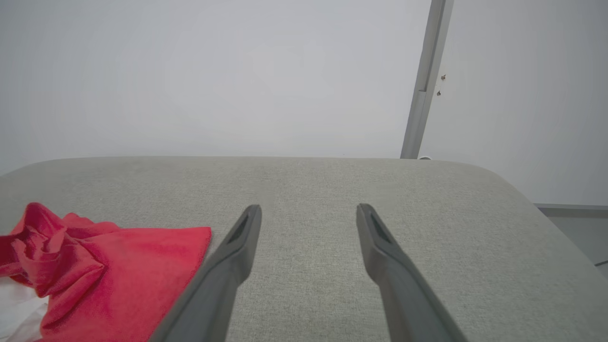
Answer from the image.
more distant of pixel (x=216, y=274) / pixel (x=314, y=188) = Pixel (x=314, y=188)
pixel (x=380, y=186) z distance from camera = 367 millimetres
nearer of pixel (x=509, y=59) and pixel (x=476, y=299) = Pixel (x=476, y=299)
lens-to-pixel (x=247, y=59) distance = 564 millimetres
camera range to pixel (x=446, y=60) = 565 millimetres
